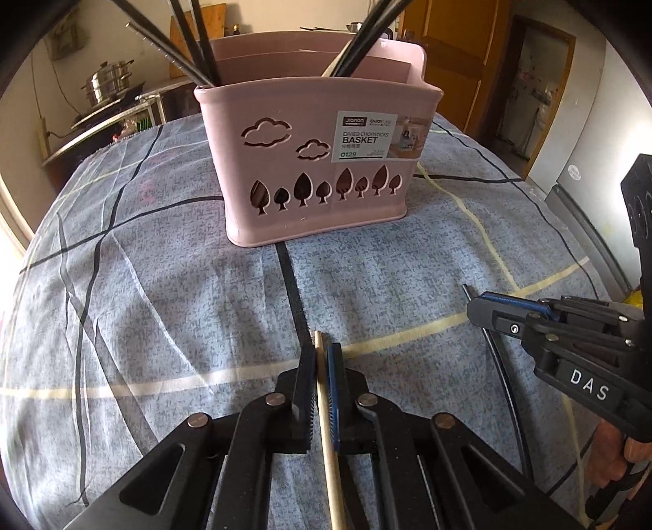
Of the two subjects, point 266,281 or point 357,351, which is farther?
point 266,281

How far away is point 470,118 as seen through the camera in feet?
3.932

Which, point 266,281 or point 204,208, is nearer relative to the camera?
point 266,281

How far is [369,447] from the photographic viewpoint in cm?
6.5

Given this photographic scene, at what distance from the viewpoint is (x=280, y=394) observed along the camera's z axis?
3.25 inches

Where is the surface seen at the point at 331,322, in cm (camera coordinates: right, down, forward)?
(0.4, 2.0, 13.7)

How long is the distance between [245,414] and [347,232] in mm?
139

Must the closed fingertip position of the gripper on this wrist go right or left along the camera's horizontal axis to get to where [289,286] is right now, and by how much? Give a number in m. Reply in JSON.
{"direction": "left", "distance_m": 0.020}

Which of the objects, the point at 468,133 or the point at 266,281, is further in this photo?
the point at 468,133

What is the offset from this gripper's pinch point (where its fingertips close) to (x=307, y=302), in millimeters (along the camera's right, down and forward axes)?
(-8, -25, 13)

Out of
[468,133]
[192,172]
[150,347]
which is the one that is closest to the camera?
[150,347]

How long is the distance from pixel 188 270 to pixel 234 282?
36mm

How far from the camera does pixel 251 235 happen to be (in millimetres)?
164

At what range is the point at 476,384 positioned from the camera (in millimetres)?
119

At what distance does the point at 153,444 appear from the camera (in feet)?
0.291

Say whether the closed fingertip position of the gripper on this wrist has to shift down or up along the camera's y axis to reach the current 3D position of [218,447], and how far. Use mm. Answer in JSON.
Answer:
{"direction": "down", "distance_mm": 18}

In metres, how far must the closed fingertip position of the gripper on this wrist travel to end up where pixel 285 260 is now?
0.063

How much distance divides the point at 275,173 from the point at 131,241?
0.455 feet

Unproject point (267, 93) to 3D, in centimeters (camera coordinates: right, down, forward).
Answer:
(-2.6, -9.0, 9.0)

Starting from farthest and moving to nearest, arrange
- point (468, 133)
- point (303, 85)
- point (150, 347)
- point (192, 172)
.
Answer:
point (468, 133) > point (192, 172) > point (150, 347) > point (303, 85)

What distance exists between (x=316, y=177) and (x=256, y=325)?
0.312ft

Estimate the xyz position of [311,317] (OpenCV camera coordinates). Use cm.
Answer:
(-0.6, 1.8, 13.8)

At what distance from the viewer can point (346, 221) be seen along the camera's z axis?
0.589ft

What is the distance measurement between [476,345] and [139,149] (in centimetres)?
47.5

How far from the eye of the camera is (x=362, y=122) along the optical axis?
11.9 centimetres

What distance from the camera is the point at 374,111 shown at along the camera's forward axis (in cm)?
11.4

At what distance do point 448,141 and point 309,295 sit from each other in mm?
353
